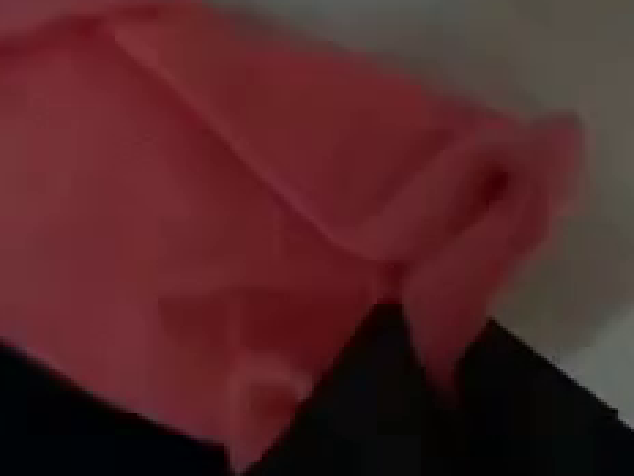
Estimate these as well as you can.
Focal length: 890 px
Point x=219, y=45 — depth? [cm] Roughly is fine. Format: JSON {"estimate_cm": 14}
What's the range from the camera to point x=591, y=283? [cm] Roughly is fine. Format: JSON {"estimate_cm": 16}
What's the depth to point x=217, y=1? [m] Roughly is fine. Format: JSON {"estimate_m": 0.16}
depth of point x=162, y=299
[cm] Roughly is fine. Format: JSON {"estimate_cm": 14}
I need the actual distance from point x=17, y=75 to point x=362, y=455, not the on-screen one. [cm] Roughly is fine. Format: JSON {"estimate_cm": 11}
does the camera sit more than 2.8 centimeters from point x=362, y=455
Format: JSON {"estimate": true}
